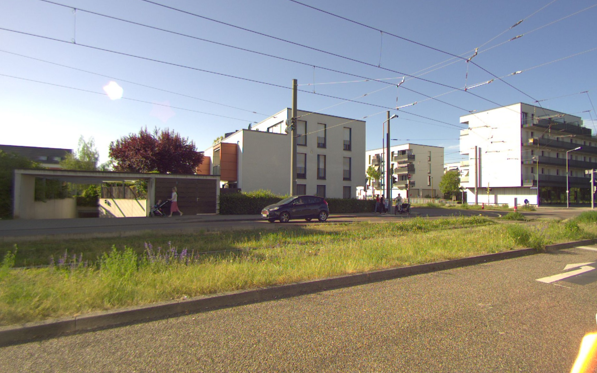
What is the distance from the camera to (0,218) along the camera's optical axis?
15.6 meters

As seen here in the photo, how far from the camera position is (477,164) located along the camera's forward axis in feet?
193

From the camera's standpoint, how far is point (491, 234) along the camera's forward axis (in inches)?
376

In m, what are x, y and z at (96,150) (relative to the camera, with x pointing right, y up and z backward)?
(-31.66, 5.38, -50.60)

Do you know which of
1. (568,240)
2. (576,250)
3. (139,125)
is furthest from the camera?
(139,125)

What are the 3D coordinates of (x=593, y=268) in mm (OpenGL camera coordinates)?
(5854, -1555, -6368)

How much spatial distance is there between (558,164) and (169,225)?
6969 centimetres

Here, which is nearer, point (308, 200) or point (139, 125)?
point (308, 200)

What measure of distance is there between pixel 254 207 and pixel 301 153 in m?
8.88

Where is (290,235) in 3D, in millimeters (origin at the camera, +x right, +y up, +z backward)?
(-270, -1540, -10460)

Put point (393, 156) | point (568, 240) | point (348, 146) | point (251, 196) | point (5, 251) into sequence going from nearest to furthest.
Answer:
point (5, 251) → point (568, 240) → point (251, 196) → point (348, 146) → point (393, 156)

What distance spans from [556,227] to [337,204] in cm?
1646

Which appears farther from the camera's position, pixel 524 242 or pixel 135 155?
pixel 135 155

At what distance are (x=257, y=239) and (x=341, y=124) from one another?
24.5 metres

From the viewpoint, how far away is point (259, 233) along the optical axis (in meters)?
11.5

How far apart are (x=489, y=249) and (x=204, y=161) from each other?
111ft

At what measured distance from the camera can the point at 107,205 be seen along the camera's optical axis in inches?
1115

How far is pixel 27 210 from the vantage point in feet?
61.5

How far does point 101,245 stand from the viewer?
820 cm

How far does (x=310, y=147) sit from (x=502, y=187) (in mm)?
43767

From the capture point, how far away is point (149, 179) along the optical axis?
20.1m

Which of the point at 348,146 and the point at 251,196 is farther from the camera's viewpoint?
the point at 348,146

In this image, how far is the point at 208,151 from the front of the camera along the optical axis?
37673 mm
